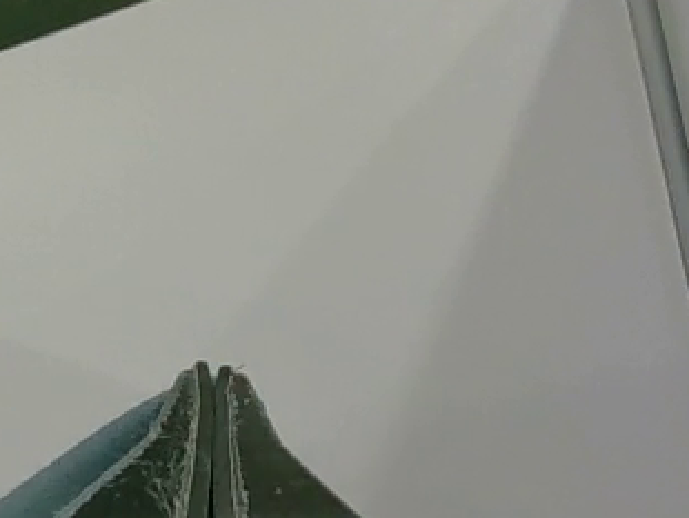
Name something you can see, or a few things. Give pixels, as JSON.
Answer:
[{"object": "blue-grey cloth", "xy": [52, 481]}]

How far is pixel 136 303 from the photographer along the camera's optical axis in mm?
924

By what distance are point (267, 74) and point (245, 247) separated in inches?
7.00

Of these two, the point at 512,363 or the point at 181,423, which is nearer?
the point at 181,423

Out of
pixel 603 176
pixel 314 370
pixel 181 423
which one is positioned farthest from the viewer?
pixel 314 370

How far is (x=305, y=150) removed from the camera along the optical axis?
2.888ft

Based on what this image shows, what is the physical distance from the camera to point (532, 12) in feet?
2.760

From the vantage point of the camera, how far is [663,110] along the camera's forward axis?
84.5cm

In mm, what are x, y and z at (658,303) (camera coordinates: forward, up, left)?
(873, -43, -296)

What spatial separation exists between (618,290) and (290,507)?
83.1cm

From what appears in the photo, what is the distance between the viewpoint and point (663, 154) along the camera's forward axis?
0.851 meters

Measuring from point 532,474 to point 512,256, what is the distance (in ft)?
0.742

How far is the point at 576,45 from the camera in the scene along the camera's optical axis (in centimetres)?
84.2

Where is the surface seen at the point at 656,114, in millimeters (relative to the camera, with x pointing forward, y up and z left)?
(845, 133, -284)

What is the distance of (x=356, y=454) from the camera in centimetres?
92.9

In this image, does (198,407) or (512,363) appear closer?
(198,407)

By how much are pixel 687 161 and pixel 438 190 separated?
22.6 centimetres

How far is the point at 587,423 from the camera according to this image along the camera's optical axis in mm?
899
